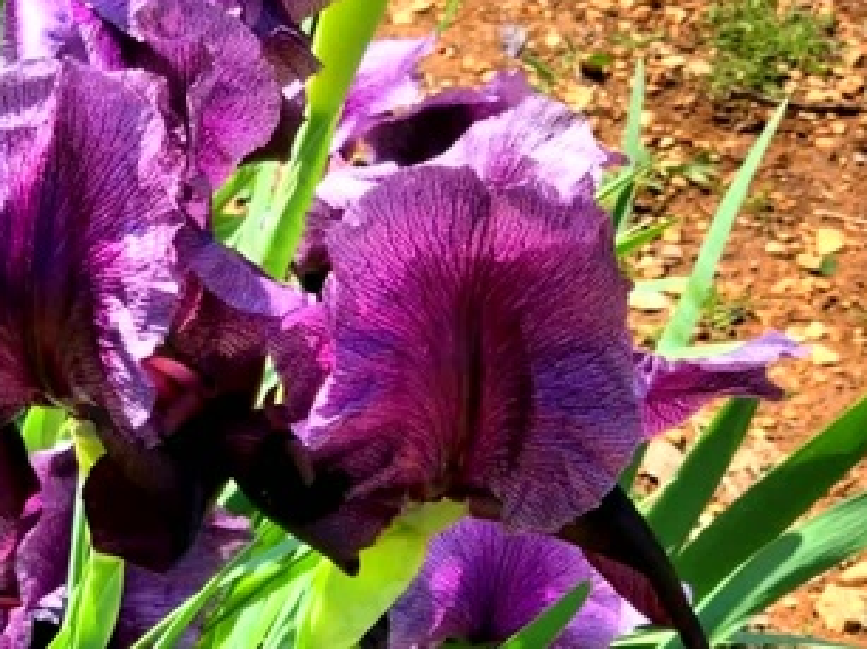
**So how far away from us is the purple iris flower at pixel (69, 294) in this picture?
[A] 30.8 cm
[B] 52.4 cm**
B

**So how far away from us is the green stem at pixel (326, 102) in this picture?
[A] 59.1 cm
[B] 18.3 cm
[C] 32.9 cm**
A

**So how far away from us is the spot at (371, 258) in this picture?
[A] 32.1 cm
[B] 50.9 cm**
B

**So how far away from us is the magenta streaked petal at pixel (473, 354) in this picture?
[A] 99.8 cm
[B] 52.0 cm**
B

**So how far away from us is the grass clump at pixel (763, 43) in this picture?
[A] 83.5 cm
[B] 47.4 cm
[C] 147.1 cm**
C

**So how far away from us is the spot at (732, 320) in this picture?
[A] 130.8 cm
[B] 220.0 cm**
A

